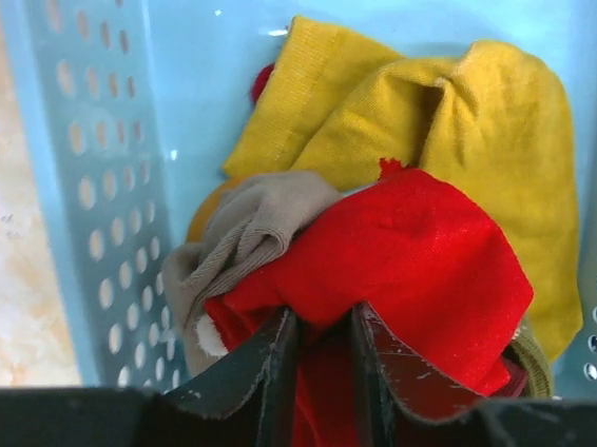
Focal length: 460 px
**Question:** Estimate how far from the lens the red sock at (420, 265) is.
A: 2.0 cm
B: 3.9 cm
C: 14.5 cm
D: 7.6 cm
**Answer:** C

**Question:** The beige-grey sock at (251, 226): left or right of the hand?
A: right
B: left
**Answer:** B

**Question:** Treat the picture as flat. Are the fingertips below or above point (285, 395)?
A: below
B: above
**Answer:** B

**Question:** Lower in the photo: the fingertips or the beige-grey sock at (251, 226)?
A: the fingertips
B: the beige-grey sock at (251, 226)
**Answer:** A

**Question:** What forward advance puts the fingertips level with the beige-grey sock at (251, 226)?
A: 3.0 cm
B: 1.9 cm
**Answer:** B

